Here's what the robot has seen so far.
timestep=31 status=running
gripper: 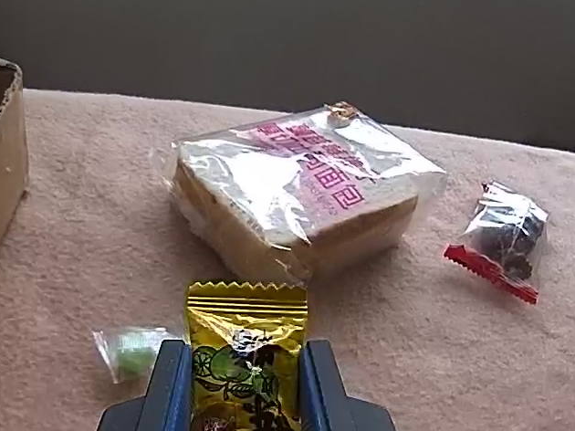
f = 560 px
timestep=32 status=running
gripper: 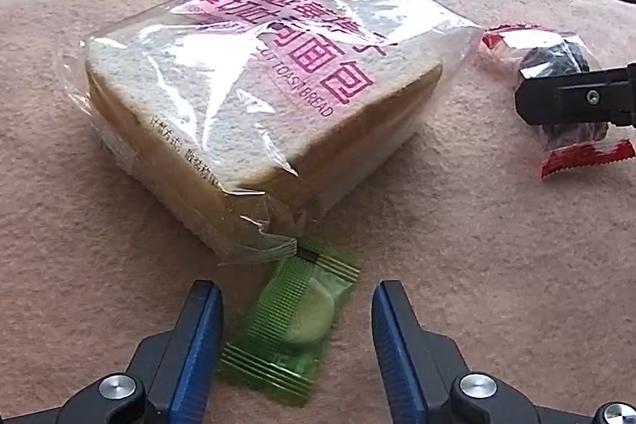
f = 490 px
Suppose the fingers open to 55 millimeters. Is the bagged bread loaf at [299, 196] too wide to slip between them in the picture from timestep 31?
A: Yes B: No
A
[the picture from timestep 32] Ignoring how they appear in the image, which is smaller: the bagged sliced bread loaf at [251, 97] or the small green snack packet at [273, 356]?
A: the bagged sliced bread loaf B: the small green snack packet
B
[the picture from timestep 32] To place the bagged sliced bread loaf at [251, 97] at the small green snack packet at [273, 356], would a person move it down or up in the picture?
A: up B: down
B
